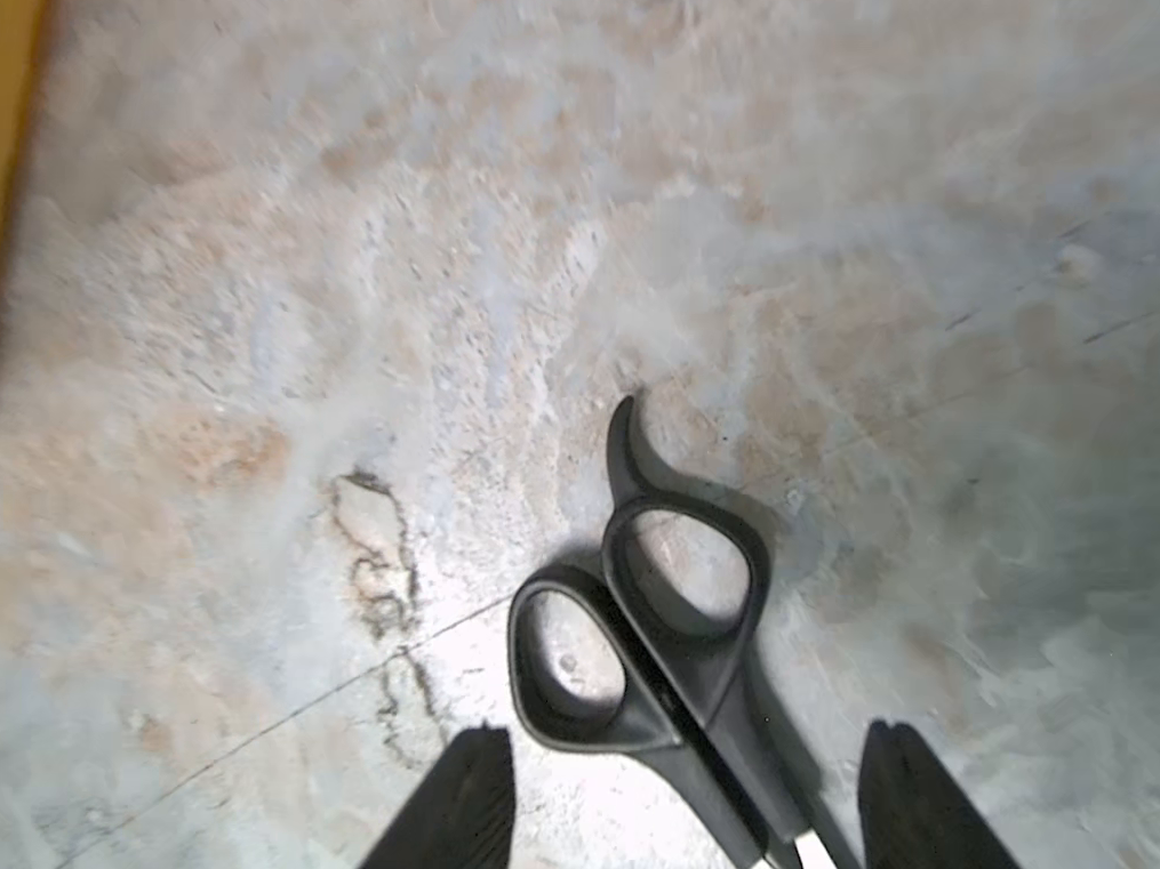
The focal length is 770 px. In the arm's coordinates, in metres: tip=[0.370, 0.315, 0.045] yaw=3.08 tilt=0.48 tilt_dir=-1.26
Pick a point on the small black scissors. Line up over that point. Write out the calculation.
Small black scissors: pixel (648, 640)
Where the gripper would land: (717, 629)
Error right in the picture ≈ -0.013 m
Error up in the picture ≈ -0.003 m
Picture right, in the arm's axes = (cos(yaw), sin(yaw)) = (cos(3.08), sin(3.08)) = (-0.998, 0.062)
Picture up, in the arm's axes = (-sin(yaw), cos(yaw)) = (-0.062, -0.998)
Move = error right * picture right + error up * picture up = -0.013 * (-0.998, 0.062) + (-0.003) * (-0.062, -0.998) = (0.013, 0.002) m
Goal = tip + move = (0.370, 0.315) + (0.013, 0.002) = (0.383, 0.317) m
Length of the move = sqrt(0.013^2 + 0.002^2) = 0.013 m
Lined up already (within 0.02 m)? 0.013 < 0.02, so yes
